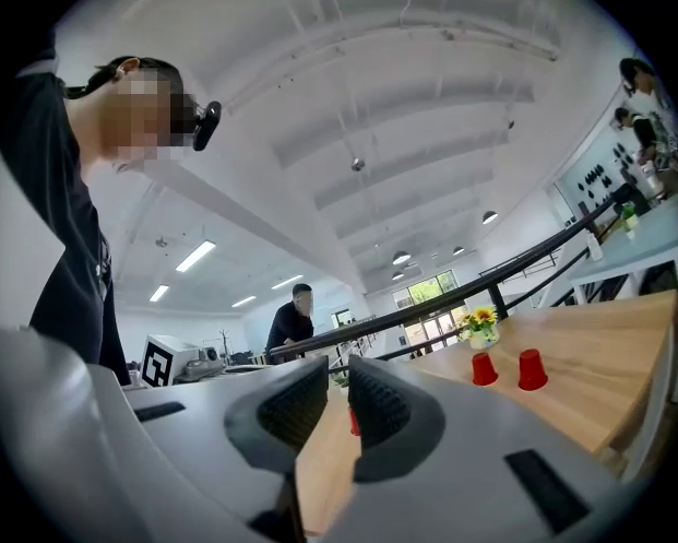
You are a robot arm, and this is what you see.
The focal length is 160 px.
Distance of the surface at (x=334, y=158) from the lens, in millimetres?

2706 millimetres

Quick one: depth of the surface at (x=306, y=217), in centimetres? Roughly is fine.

276 centimetres

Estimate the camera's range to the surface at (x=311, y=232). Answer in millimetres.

2788 millimetres

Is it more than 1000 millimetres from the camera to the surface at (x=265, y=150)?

yes

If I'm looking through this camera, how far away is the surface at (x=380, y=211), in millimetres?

4409 millimetres

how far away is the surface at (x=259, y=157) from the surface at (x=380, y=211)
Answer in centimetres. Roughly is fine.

344 centimetres

